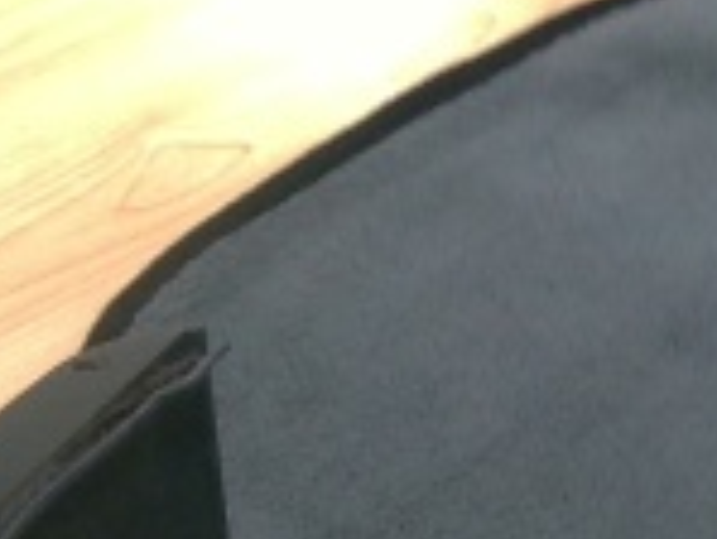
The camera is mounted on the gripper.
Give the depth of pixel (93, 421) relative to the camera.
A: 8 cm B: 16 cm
A
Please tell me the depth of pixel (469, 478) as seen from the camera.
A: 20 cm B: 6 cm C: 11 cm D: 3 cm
A
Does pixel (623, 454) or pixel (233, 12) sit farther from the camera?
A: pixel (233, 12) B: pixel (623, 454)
A
